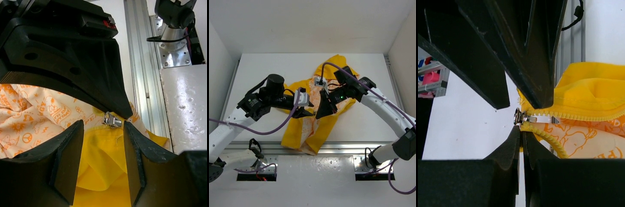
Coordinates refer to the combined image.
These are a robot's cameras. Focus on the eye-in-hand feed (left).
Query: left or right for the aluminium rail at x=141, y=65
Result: right
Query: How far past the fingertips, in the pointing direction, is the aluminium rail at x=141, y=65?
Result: 0.337 m
